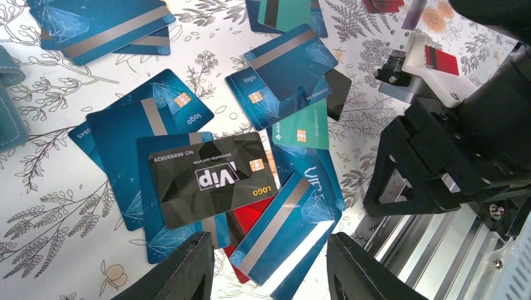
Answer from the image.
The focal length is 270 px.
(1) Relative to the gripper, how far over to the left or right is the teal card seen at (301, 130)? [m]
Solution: Right by 0.027m
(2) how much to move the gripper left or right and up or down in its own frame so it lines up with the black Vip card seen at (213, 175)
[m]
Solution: Left by 0.043m, then down by 0.030m
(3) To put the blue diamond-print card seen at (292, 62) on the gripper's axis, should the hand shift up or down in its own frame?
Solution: Up
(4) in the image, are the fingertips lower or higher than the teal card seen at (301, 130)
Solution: Lower
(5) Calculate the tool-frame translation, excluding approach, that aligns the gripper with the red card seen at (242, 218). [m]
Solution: Left by 0.021m, then down by 0.058m
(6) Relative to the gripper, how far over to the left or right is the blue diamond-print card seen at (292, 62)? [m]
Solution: Right by 0.019m
